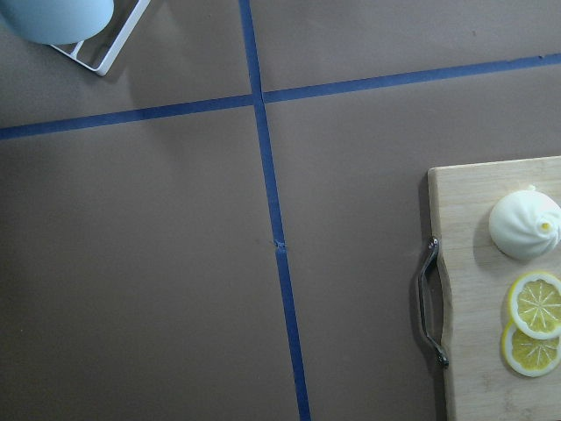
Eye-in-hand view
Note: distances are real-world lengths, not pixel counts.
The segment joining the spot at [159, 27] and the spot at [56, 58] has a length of 95 mm.
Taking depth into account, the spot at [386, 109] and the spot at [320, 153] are 72 mm apart.
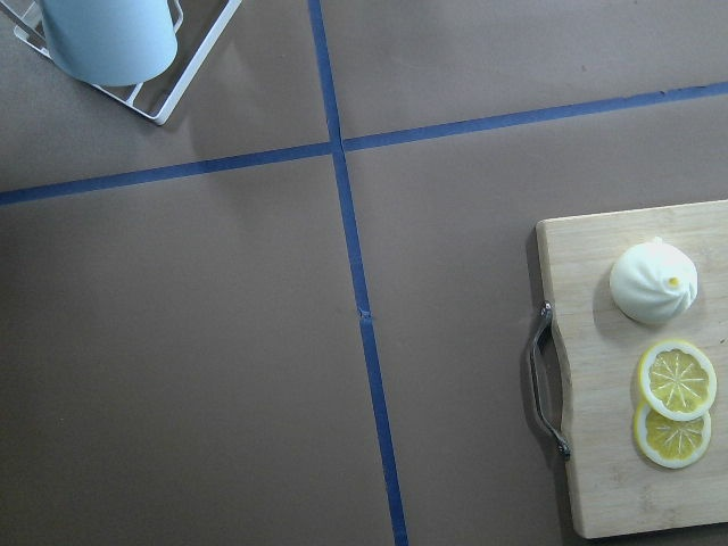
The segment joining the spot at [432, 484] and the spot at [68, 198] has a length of 356 mm.
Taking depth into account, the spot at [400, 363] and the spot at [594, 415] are 147 mm apart.
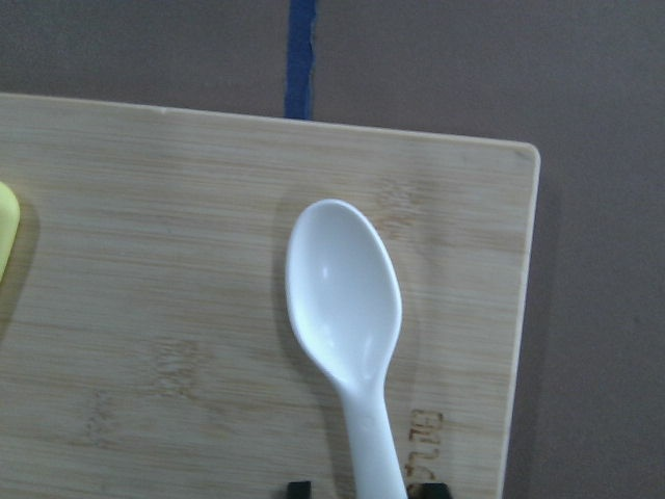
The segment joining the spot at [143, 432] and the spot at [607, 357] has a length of 156 mm.
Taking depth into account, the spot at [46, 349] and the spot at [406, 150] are 135 mm apart.
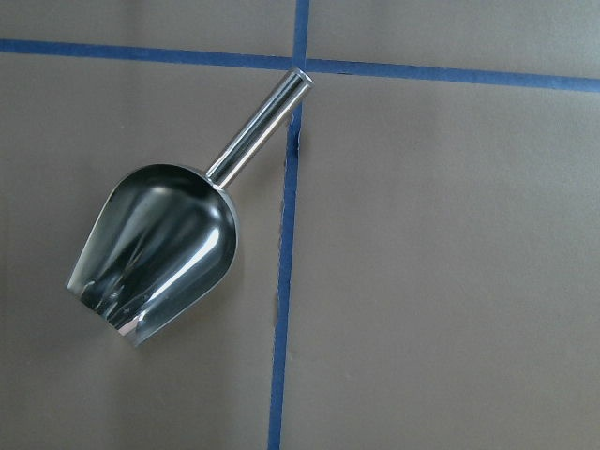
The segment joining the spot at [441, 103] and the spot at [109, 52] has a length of 260 mm.
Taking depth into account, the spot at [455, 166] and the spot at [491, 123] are 44 mm apart.
